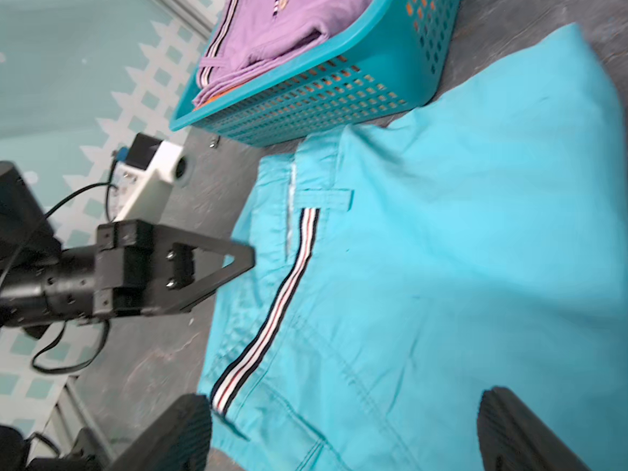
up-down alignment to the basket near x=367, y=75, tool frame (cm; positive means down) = -5.8
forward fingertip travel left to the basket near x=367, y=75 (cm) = 20.9
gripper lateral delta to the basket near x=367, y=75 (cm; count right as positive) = 1.4
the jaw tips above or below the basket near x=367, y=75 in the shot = below
